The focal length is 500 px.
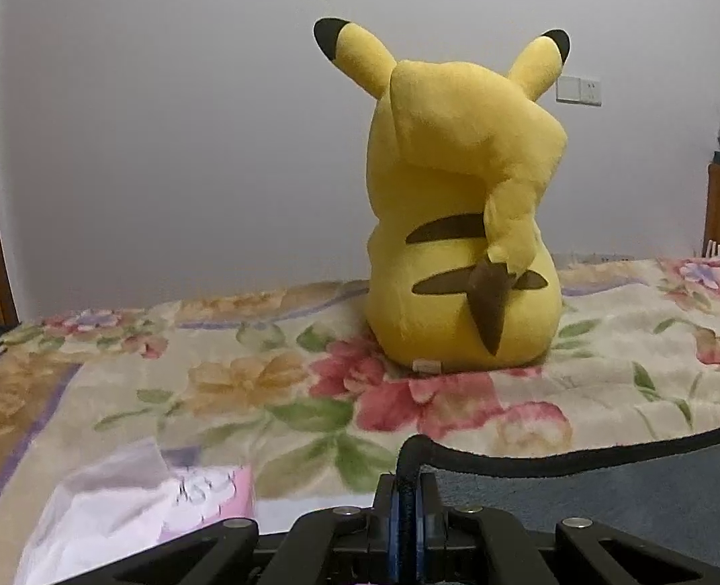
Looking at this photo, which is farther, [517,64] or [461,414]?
[517,64]

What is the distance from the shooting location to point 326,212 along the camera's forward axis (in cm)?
151.7

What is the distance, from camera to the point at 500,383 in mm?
510

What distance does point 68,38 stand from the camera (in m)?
1.266

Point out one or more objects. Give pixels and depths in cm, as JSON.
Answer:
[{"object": "yellow Pikachu plush", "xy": [463, 200], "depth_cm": 52.2}, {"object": "dark grey towel", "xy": [675, 510], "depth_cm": 18.1}, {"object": "crumpled plastic bag", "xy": [131, 510], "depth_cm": 22.9}]

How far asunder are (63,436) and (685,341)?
0.780m

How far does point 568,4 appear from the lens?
1.355 m

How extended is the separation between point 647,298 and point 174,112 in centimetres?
135.4

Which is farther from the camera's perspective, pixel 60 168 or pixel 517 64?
pixel 60 168

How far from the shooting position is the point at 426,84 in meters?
0.474

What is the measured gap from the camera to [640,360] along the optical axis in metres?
0.543

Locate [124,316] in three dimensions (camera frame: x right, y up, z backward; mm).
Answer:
(-385, -26, -753)

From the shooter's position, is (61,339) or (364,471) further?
(61,339)

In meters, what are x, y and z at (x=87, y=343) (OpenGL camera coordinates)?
(-0.394, -0.059, -0.643)

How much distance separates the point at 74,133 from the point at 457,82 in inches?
54.88

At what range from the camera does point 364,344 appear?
62.9 cm

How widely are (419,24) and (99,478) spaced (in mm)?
1497

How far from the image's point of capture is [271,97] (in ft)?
4.611
